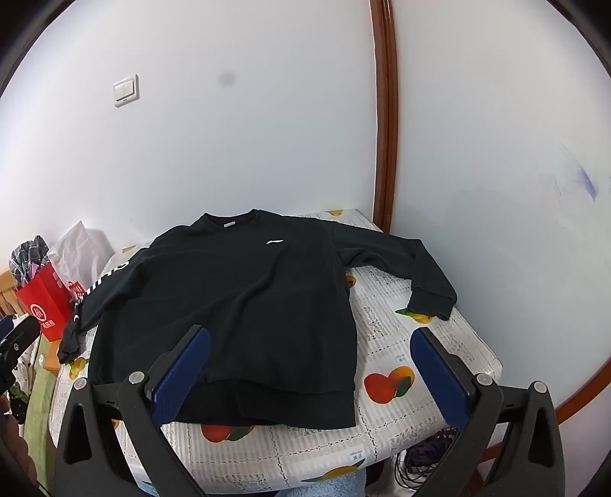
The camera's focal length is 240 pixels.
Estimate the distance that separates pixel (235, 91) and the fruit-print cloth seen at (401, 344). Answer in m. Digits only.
0.784
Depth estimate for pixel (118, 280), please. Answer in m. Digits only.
0.510
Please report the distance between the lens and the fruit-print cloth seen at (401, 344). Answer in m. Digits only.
0.375
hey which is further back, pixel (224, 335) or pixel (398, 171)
pixel (398, 171)
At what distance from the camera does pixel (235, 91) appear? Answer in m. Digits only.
0.549
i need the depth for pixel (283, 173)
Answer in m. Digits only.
0.730
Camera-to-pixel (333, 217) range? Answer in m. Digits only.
0.799
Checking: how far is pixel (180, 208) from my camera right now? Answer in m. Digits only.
0.694
